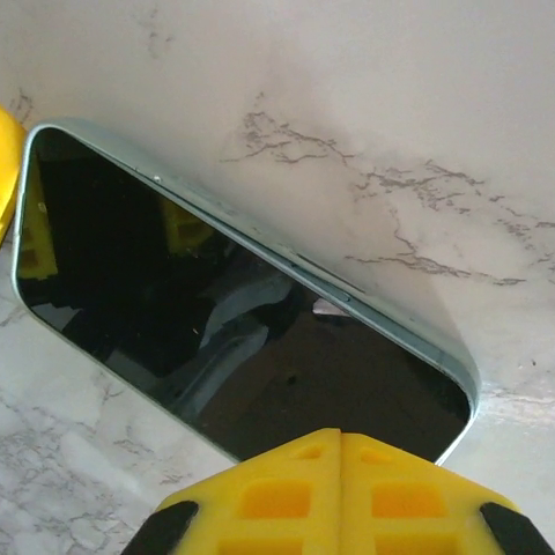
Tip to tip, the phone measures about 14.7 cm.
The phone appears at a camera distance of 13.6 cm.
